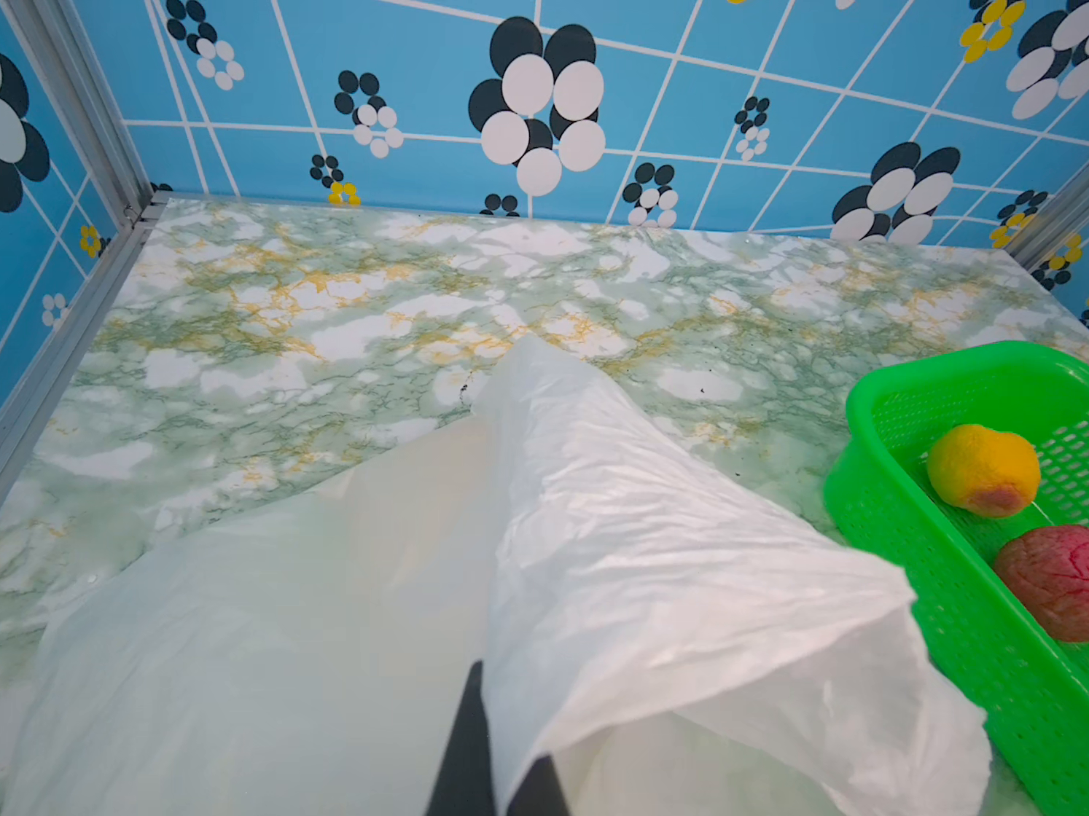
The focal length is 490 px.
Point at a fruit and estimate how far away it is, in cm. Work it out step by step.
Location: (985, 468)
Opposite edges: (974, 512), (993, 431)
Size in the image = √((993 − 974)² + (512 − 431)²) = 83 px
Real size ≈ 6.2 cm
Distance = focal length × real size ÷ size in the image = 490 × 6.2 ÷ 83 = 36.6 cm
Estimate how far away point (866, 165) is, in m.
0.616
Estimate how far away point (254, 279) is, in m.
0.481
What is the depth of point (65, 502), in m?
0.336
